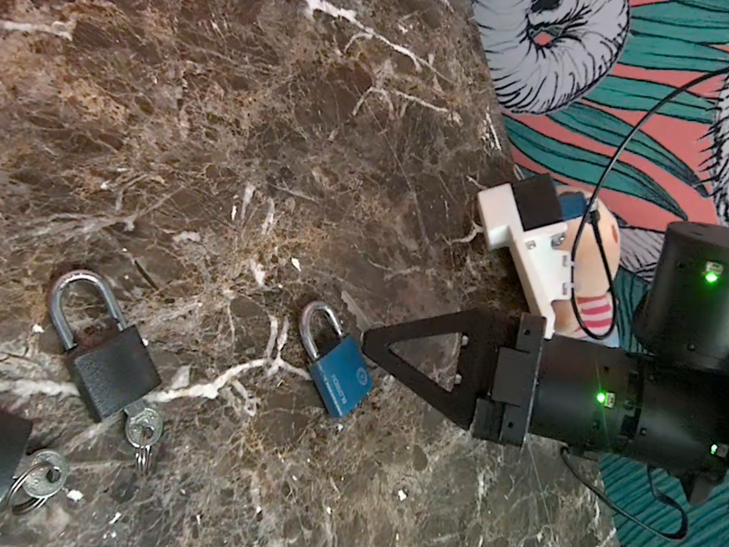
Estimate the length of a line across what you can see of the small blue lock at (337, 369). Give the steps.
Actual size ~ 6.5 cm
Opposite edges: (310, 303), (353, 407)
Size in pixels = sqrt((353 - 310)**2 + (407 - 303)**2) = 113 px
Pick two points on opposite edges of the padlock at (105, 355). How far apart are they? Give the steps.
Actual size ~ 5.9 cm
Opposite edges: (64, 273), (129, 403)
Size in pixels = sqrt((129 - 64)**2 + (403 - 273)**2) = 145 px
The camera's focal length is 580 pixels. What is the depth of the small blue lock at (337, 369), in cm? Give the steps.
Depth = focal length * actual size / size in pixels = 580 * 6.5 / 113 = 33.4 cm
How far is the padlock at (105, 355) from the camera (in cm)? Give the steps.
Depth = focal length * actual size / size in pixels = 580 * 5.9 / 145 = 23.6 cm
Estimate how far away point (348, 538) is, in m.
0.339
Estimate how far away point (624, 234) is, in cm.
64.8
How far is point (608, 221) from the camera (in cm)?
52.5
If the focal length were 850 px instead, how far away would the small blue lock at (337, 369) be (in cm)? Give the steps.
Depth = focal length * actual size / size in pixels = 850 * 6.5 / 113 = 48.9 cm
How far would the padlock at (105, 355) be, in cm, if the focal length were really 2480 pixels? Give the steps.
Depth = focal length * actual size / size in pixels = 2480 * 5.9 / 145 = 100.9 cm
